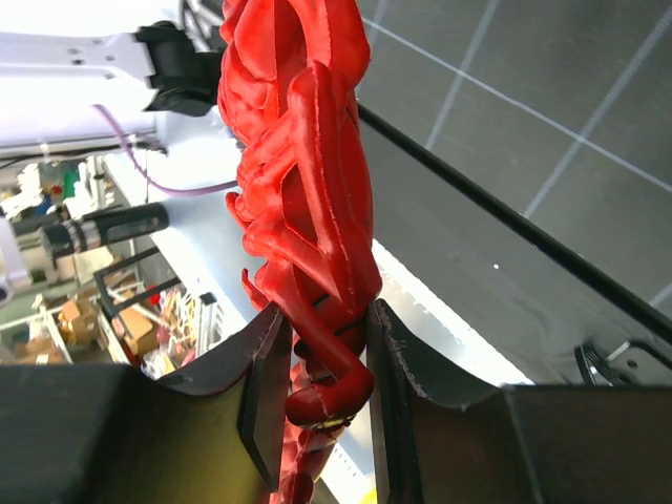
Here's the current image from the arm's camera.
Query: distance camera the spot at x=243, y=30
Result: I'd estimate 124 millimeters.
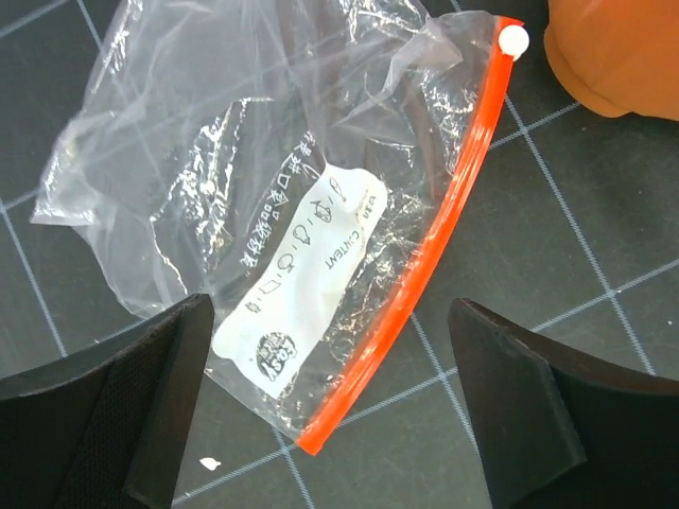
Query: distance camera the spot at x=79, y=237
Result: I'd estimate 265 millimeters.
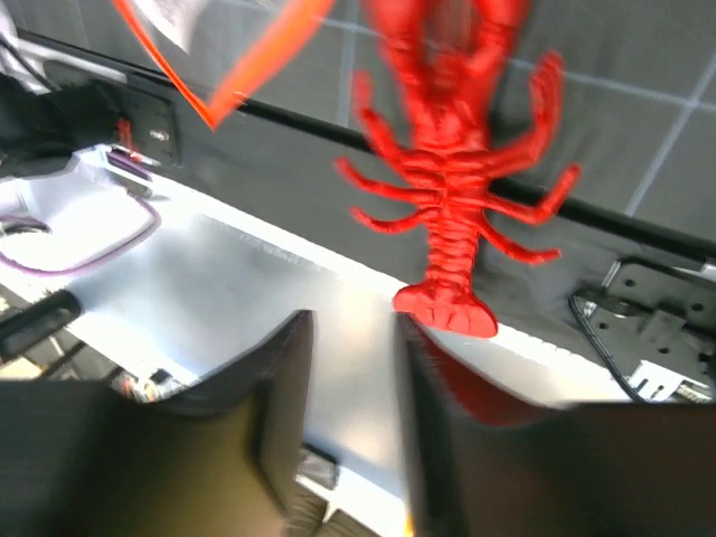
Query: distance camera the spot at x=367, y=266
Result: I'd estimate 406 millimeters.
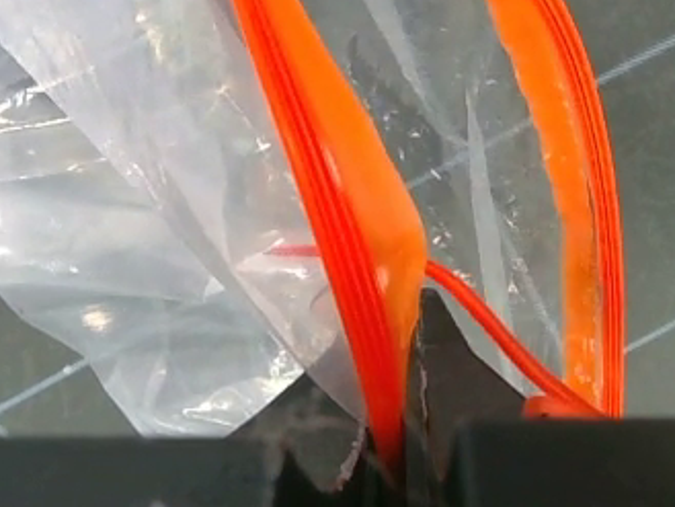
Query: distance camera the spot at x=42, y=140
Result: I'd estimate 295 millimeters.
